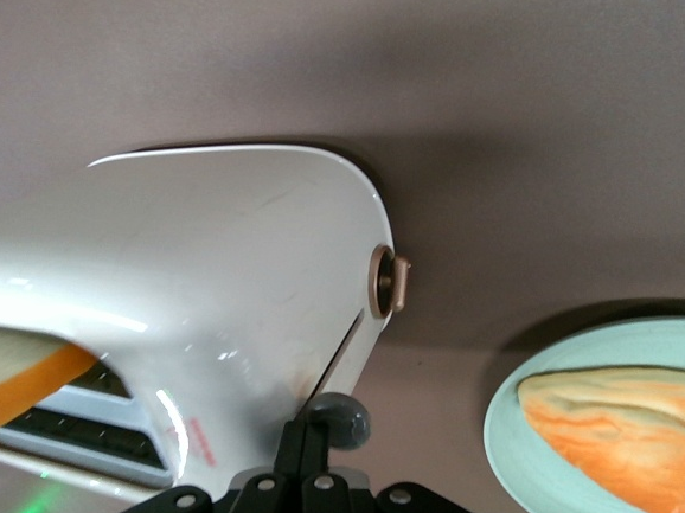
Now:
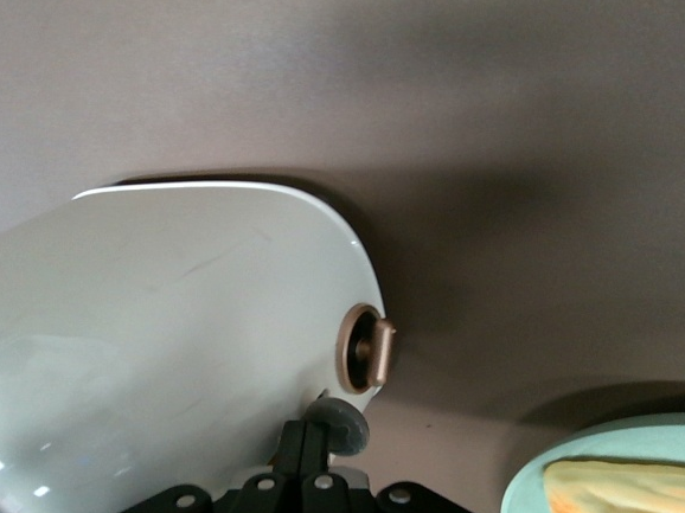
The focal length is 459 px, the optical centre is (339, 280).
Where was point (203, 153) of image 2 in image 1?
[228, 123]
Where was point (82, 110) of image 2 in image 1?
[103, 83]
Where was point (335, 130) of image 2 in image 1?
[356, 103]
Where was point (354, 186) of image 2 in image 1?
[369, 151]
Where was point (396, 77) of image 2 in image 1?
[412, 60]
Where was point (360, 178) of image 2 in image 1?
[375, 143]
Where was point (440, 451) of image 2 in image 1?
[428, 386]
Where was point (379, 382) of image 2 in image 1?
[398, 307]
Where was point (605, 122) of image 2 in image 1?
[570, 98]
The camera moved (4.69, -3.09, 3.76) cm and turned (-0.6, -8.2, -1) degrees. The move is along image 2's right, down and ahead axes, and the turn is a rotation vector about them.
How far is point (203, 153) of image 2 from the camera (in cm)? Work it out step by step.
In image 1: (228, 123)
Lens distortion: small
Corrected for the turn = (228, 123) rotated by (0.6, 8.2, 1) degrees = (298, 120)
Disparity in x = 298 − 203 = 95 px
Pixels from centre = 298 − 339 = -41 px
Depth = (focal length × move right − pixels from centre × move ahead) / disparity = (459 × 4.69 − (-41) × 3.76) / 95 = (2152.71 − (-154.16)) / 95 = 2306.87 / 95 = 24.3 cm
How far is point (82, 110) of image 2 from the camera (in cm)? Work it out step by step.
In image 1: (103, 83)
Lens distortion: small
Corrected for the turn = (103, 83) rotated by (0.6, 8.2, 1) degrees = (183, 86)
Disparity in x = 183 − 82 = 101 px
Pixels from centre = 183 − 339 = -156 px
Depth = (focal length × move right − pixels from centre × move ahead) / disparity = (459 × 4.69 − (-156) × 3.76) / 101 = (2152.71 − (-586.56)) / 101 = 2739.27 / 101 = 27.1 cm
